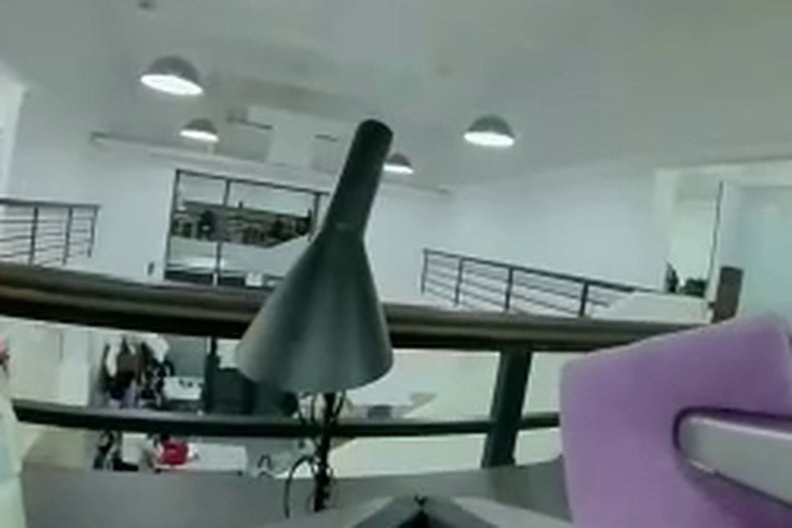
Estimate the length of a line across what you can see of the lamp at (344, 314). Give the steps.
Real size: about 10.3 cm
Opposite edges: (282, 285), (387, 335)
Size in the image = sqrt((387 - 282)^2 + (335 - 285)^2) = 116 px
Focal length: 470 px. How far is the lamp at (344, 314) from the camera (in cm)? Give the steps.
Depth = focal length * real size / size in the image = 470 * 10.3 / 116 = 41.7 cm
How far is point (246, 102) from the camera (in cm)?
564.7
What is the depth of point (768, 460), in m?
0.164
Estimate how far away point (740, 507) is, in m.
0.176
